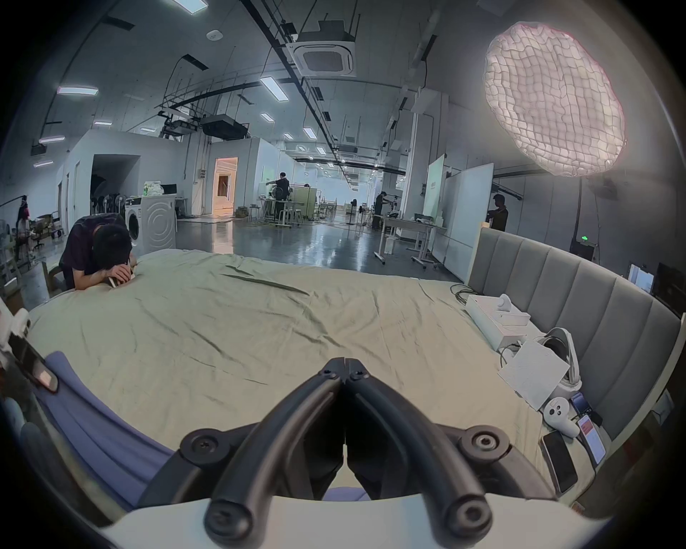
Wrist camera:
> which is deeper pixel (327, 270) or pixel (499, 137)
Pixel (499, 137).
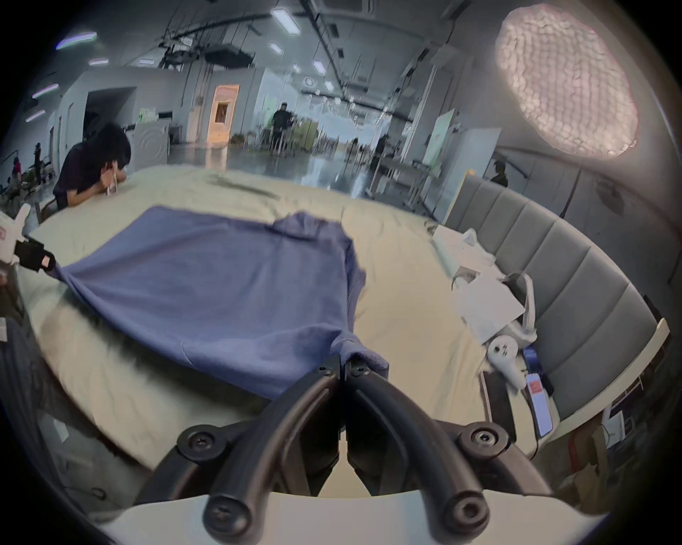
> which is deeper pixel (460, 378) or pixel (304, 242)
Pixel (304, 242).
